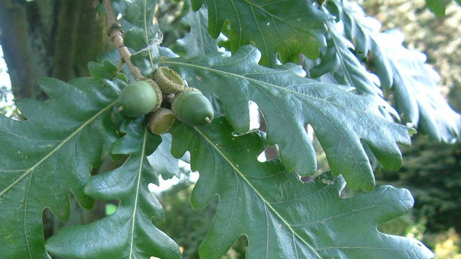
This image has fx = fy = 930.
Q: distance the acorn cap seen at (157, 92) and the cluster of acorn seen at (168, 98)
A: 10 millimeters
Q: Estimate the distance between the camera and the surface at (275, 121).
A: 435 millimeters
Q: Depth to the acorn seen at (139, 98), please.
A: 416 millimeters
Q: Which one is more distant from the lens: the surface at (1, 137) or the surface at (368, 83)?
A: the surface at (368, 83)
